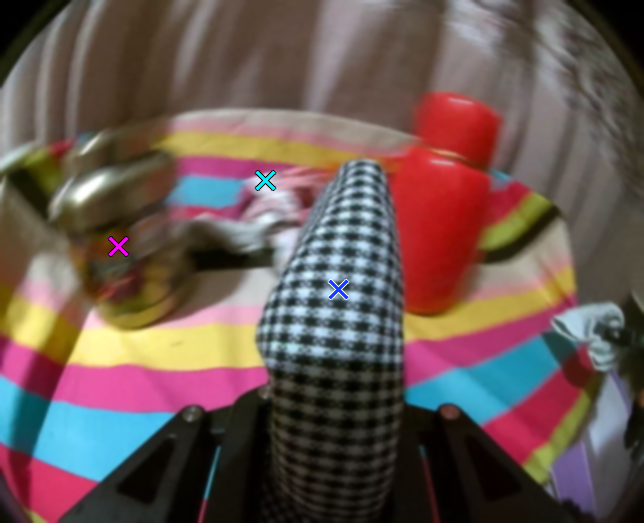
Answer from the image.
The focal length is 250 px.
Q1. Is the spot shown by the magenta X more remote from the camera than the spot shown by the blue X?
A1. Yes.

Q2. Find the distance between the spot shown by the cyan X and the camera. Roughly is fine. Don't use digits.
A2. Three hundred forty-one millimetres.

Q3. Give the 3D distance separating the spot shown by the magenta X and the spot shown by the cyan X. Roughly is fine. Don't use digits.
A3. Two hundred forty-four millimetres.

